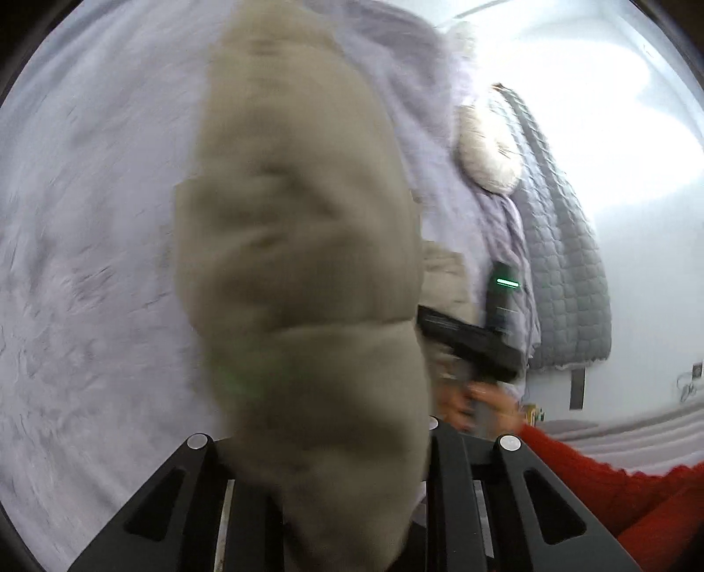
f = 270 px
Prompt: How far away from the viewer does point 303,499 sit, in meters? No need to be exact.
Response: 0.05 meters

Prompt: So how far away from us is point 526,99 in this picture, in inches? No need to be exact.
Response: 41 inches

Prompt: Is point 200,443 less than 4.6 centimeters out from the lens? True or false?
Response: false

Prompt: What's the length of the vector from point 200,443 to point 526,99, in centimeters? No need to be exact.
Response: 194 centimeters

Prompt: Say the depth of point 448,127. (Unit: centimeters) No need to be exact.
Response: 72 centimeters

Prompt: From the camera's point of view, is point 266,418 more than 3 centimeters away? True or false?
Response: true

